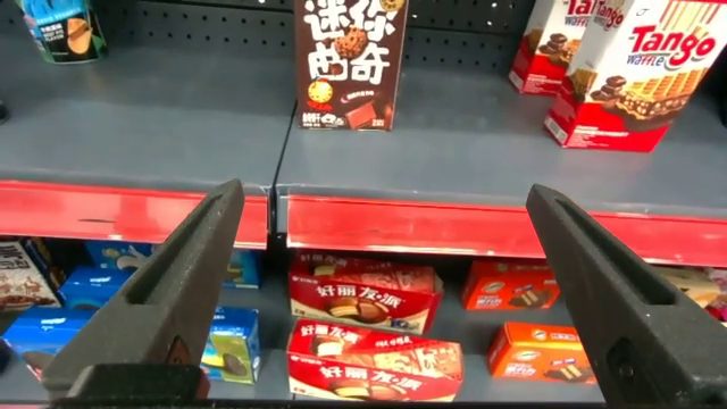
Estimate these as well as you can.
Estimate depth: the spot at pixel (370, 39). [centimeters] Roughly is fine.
29 cm
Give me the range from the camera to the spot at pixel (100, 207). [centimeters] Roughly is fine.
26 cm
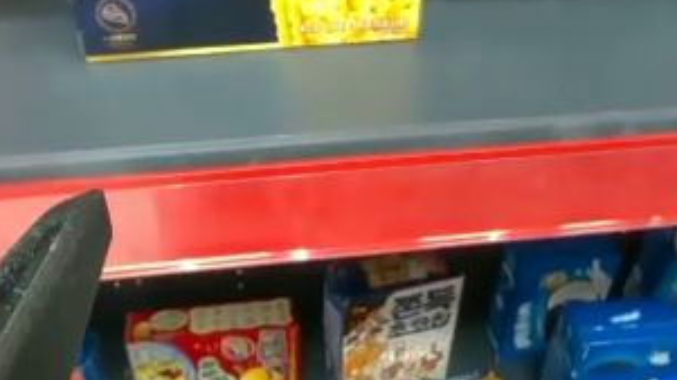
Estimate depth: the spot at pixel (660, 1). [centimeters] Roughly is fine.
41 cm
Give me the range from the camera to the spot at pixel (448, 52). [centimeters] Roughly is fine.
35 cm
